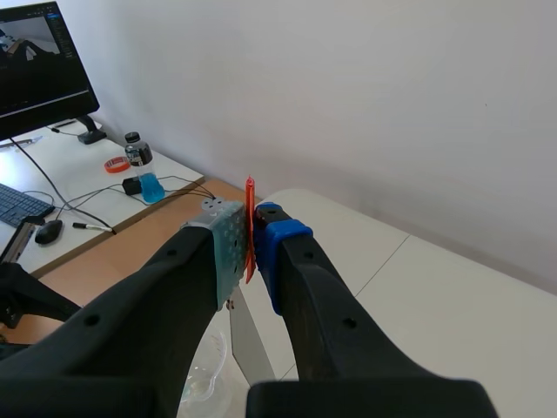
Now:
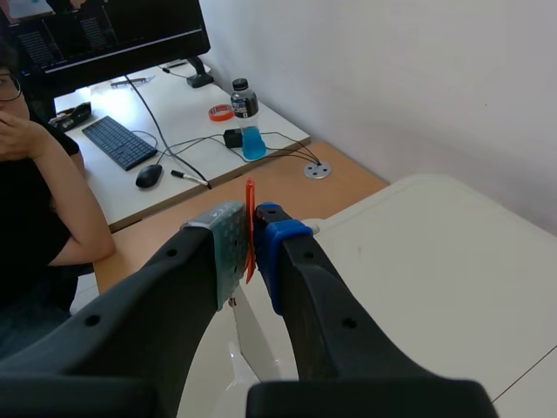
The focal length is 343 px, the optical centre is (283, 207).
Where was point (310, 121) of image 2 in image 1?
[202, 162]
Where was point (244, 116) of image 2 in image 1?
[140, 164]
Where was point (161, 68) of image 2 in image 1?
[49, 128]
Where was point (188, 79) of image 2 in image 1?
[79, 137]
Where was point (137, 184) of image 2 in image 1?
[37, 241]
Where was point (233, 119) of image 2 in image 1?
[130, 169]
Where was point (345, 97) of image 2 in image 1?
[226, 140]
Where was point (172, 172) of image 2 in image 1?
[74, 225]
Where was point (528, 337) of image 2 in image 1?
[354, 282]
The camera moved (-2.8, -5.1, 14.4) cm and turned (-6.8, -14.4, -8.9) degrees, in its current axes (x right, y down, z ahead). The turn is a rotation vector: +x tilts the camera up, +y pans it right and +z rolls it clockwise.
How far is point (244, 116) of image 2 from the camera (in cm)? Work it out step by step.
In image 1: (140, 164)
Lens distortion: small
With the camera's turn undone = (140, 164) rotated by (6.8, 14.4, 8.9) degrees = (242, 112)
Disparity in y = 112 - 116 = -4 px, too small to triangulate
Estimated depth ≈ 90.7 cm
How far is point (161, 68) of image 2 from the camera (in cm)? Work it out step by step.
In image 1: (49, 128)
Lens distortion: small
With the camera's turn undone = (49, 128) rotated by (6.8, 14.4, 8.9) degrees = (169, 70)
Disparity in x = 169 - 161 = 8 px, too small to triangulate
Estimated depth ≈ 163.3 cm
